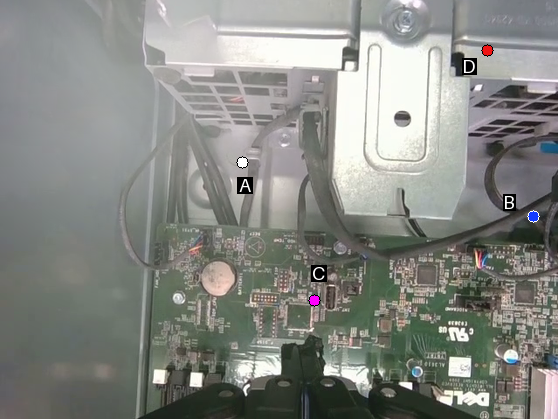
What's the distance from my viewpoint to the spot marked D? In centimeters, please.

12.8cm

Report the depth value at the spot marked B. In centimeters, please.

20.1cm

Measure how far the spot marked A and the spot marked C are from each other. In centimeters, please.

9.9cm

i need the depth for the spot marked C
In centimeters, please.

20.7cm

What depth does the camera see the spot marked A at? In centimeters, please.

22.8cm

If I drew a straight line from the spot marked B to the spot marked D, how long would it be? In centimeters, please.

12.0cm

